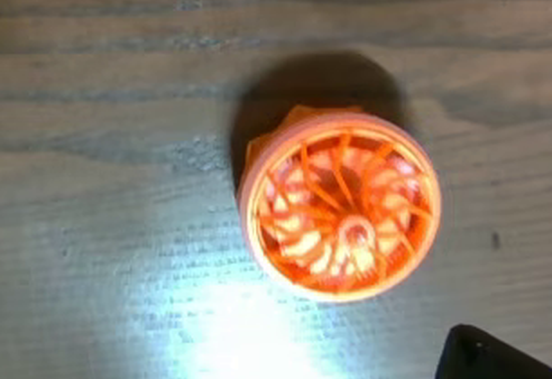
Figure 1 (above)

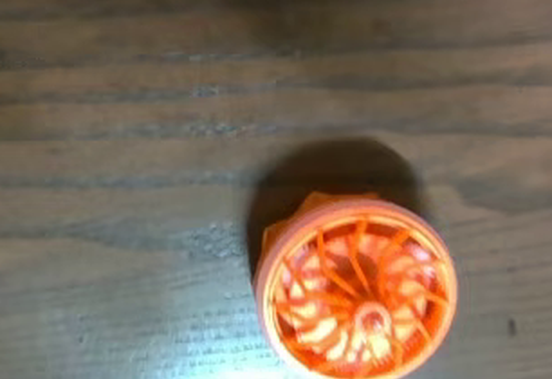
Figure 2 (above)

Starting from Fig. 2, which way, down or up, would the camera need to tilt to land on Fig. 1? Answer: down
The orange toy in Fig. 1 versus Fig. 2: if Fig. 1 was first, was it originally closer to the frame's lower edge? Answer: no
